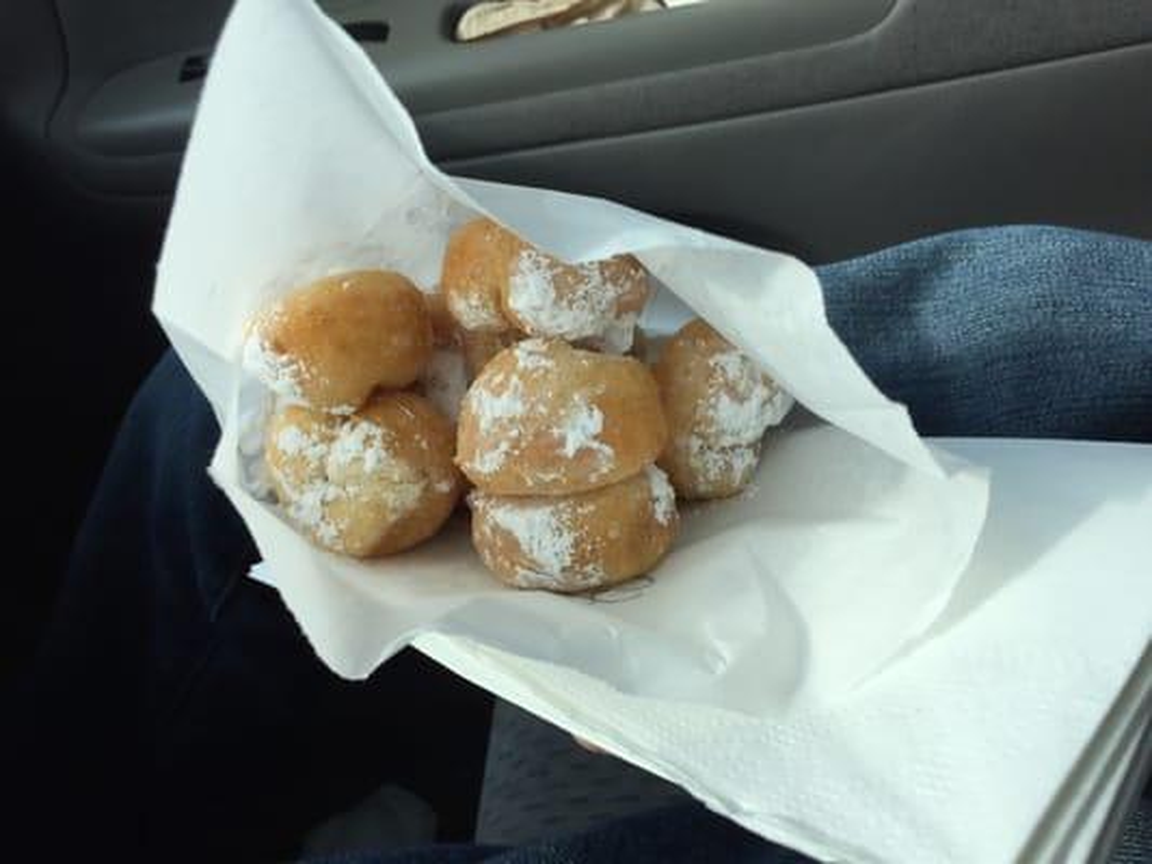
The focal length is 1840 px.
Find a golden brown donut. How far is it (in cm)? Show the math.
Position in the image: (541, 290)
Edges: (444, 266), (638, 312)
Size in the image = sqrt((638 - 444)**2 + (312 - 266)**2) = 199 px
True size ~ 4.6 cm
Depth = focal length * true size / size in the image = 1840 * 4.6 / 199 = 42.5 cm
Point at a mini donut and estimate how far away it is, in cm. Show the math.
Position in the image: (576, 534)
Edges: (476, 547), (677, 521)
Size in the image = sqrt((677 - 476)**2 + (547 - 521)**2) = 203 px
True size ~ 4.6 cm
Depth = focal length * true size / size in the image = 1840 * 4.6 / 203 = 41.7 cm
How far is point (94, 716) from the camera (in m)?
0.59
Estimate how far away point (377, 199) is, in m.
0.46
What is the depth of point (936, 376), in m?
0.50
